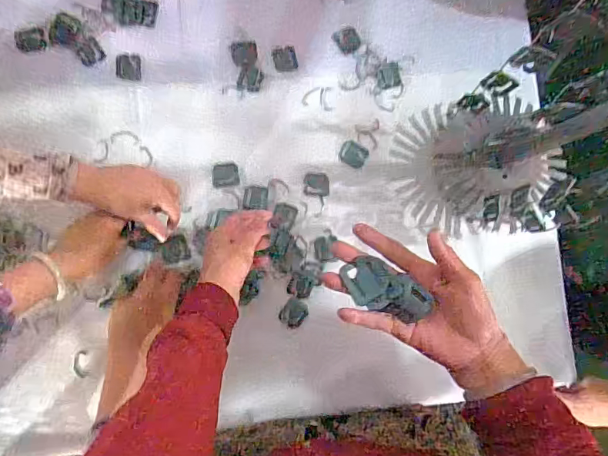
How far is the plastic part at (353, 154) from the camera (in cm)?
68.0
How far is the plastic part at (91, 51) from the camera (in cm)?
64.8
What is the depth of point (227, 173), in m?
0.659
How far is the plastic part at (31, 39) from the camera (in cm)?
64.1
